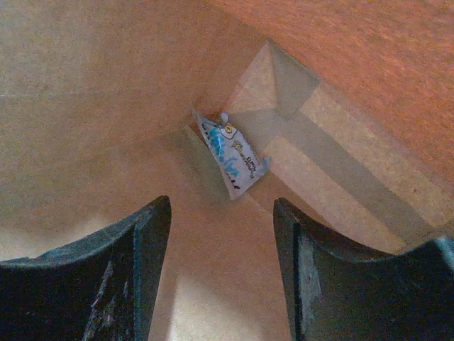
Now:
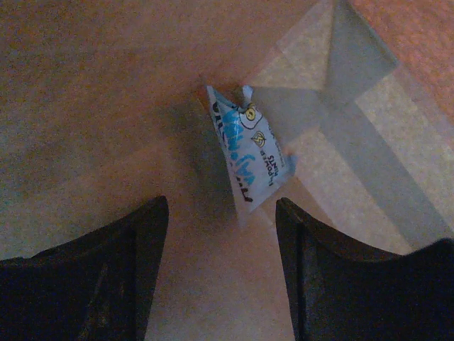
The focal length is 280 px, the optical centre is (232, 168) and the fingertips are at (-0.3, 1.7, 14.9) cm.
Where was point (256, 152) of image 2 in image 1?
[237, 155]
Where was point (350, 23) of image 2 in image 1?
[283, 60]
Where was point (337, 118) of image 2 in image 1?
[291, 125]
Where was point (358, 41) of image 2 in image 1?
[291, 70]
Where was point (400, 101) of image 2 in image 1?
[328, 104]
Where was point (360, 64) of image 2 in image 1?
[296, 85]
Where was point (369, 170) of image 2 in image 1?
[323, 156]
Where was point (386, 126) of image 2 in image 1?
[325, 123]
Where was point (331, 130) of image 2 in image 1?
[289, 134]
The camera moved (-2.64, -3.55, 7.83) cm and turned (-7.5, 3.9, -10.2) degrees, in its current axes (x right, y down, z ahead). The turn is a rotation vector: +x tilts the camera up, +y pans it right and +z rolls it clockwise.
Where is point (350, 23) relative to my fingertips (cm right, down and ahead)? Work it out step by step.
Match in image 1: (283, 60)
Lens distortion: small
With the camera's turn undone = (283, 60) rotated by (7.5, -3.9, 10.2) degrees = (288, 27)
Disparity in x = 288 - 350 = -62 px
Pixels from centre = 288 - 232 = 56 px
Depth = (focal length * move right - pixels from centre * move ahead) / disparity = (280 * (-2.64) - 56 * 7.83) / (-62) = (-739.2 - 438.48) / (-62) = -1177.68 / (-62) = 19.0 cm
Right of the camera = (x - centre x) * depth / focal length = (350 - 232) * 19.0 / 280 = 8.0 cm
Down from the camera = (y - centre y) * depth / focal length = (23 - 168) * 19.0 / 280 = -9.8 cm
From the fingertips = (right, down, depth) - fingertips = (8.0, -9.8, 19.0) - (-0.3, 1.7, 14.9) = (8.3, -11.5, 4.1) cm
Between the fingers? no
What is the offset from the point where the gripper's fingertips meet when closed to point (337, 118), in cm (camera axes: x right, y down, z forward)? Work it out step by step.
Match in image 1: (291, 125)
Lens distortion: small
With the camera's turn undone = (291, 125) rotated by (7.5, -3.9, 10.2) degrees = (283, 97)
Disparity in x = 283 - 337 = -54 px
Pixels from centre = 283 - 232 = 51 px
Depth = (focal length * move right - pixels from centre * move ahead) / disparity = (280 * (-2.64) - 51 * 7.83) / (-54) = (-739.2 - 399.33) / (-54) = -1138.53 / (-54) = 21.1 cm
Right of the camera = (x - centre x) * depth / focal length = (337 - 232) * 21.1 / 280 = 7.9 cm
Down from the camera = (y - centre y) * depth / focal length = (118 - 168) * 21.1 / 280 = -3.8 cm
From the fingertips = (right, down, depth) - fingertips = (7.9, -3.8, 21.1) - (-0.3, 1.7, 14.9) = (8.2, -5.5, 6.2) cm
Between the fingers? no
